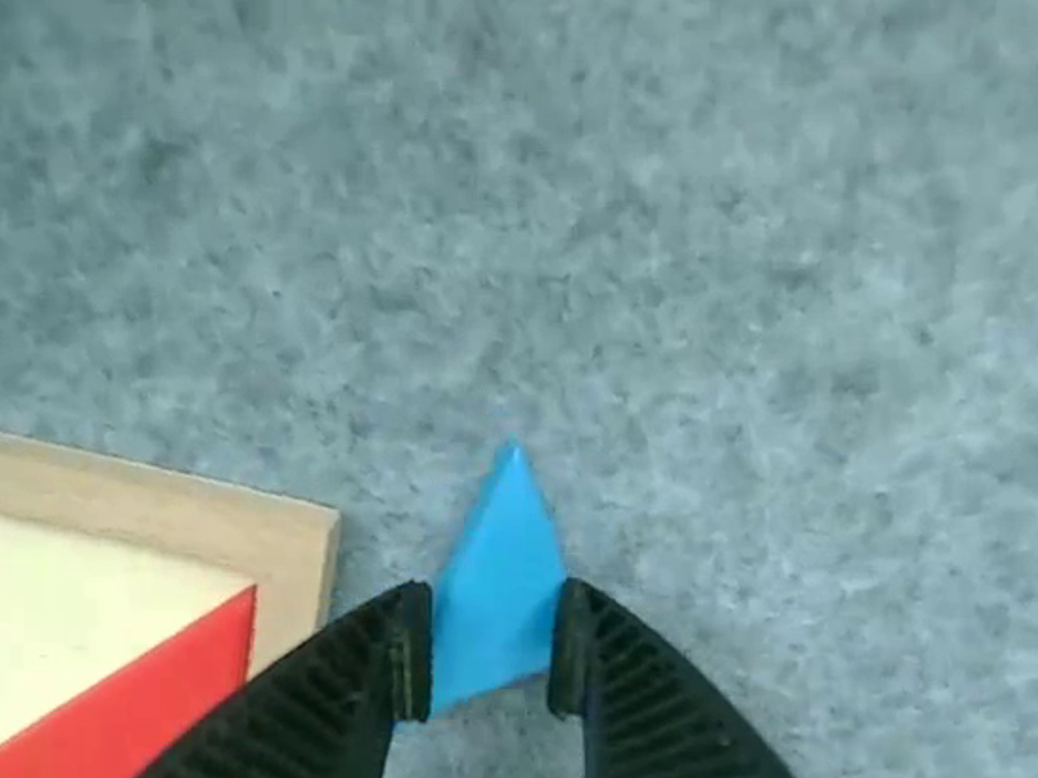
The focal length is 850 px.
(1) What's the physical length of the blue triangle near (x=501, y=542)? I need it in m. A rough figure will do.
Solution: 0.04
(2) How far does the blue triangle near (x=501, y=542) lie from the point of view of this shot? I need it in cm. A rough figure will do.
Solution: 12
